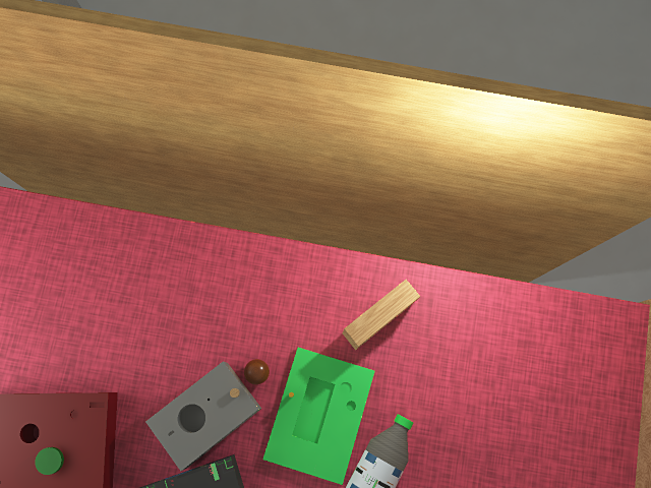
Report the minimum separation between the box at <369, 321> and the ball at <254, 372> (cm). 14
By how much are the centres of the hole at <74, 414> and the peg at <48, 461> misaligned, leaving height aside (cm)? 8
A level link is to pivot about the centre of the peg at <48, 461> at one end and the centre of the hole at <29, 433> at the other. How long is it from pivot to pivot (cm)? 6
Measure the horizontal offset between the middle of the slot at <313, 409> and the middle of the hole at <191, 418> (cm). 20
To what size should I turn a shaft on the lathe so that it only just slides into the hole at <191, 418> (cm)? 5
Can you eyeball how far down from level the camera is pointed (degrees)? 78
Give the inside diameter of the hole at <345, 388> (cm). 2
